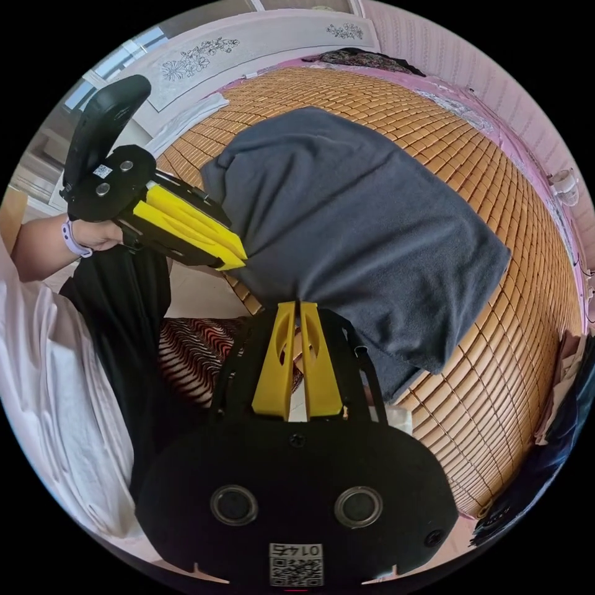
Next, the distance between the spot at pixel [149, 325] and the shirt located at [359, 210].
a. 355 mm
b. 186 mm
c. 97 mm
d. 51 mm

a.

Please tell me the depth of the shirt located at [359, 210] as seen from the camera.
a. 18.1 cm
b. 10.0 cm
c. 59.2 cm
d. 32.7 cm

a.

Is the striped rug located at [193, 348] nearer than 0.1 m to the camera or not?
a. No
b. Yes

a.

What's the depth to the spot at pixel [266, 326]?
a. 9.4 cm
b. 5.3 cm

a.

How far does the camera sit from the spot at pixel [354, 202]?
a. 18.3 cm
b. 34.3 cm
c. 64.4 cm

a.

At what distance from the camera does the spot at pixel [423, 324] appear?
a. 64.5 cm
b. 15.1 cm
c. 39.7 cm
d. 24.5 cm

b.

